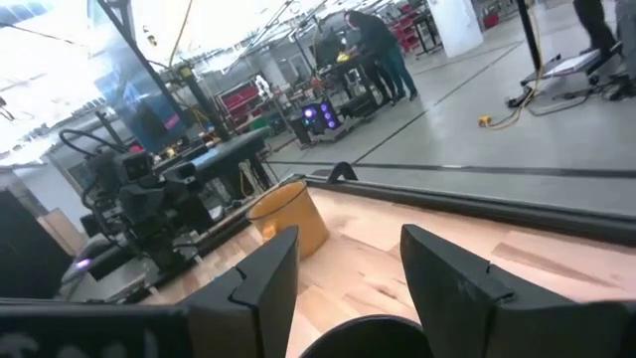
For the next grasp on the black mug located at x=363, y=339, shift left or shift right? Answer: right
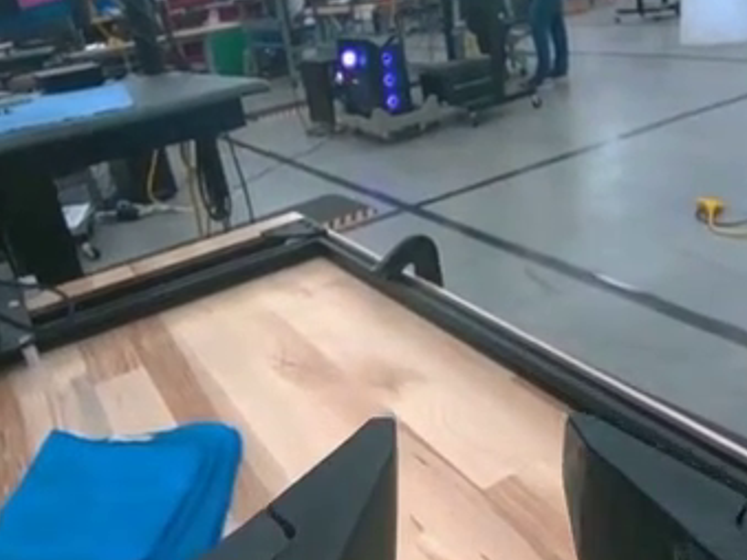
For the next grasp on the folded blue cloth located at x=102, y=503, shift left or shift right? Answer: left
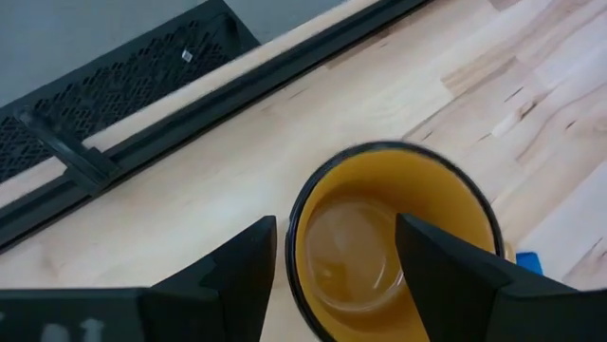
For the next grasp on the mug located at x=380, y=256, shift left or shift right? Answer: right
